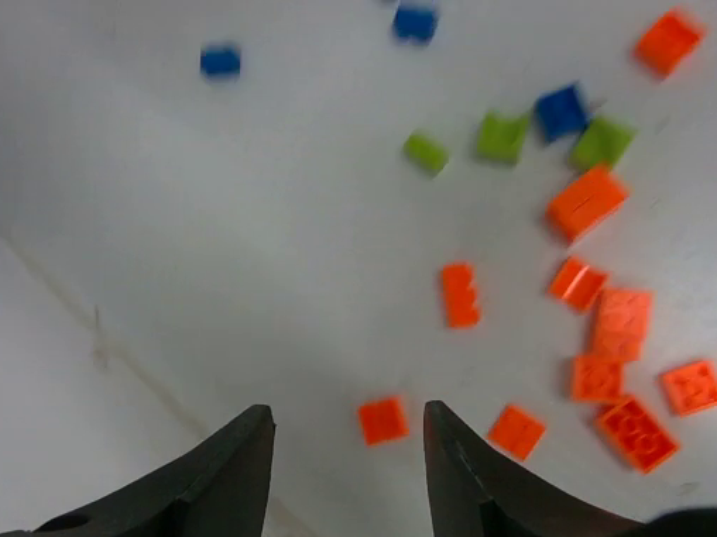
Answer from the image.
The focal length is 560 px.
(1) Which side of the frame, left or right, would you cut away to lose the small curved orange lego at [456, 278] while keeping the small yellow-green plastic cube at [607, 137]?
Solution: left
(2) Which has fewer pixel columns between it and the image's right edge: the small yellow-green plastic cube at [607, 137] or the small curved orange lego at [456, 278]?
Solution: the small yellow-green plastic cube
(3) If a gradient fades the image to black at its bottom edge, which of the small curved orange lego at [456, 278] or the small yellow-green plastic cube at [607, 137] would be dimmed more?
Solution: the small curved orange lego
